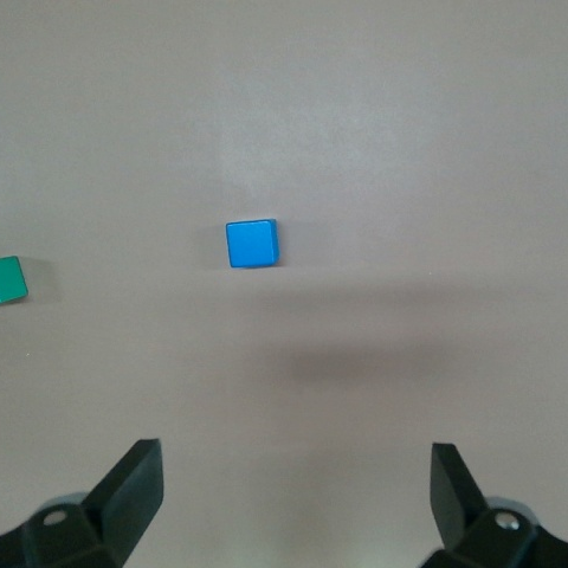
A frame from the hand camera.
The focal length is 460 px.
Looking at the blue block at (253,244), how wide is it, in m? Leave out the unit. 0.056
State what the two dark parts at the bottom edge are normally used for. Gripping and holding objects
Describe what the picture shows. A blue block and a partly visible green block lie on a plain greyish surface, with two black gripper fingers at the bottom edge.
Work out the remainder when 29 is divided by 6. Five
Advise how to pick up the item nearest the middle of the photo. Grip it by opposite sides
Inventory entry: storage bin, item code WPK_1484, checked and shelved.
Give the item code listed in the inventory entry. The item code is WPK_1484.
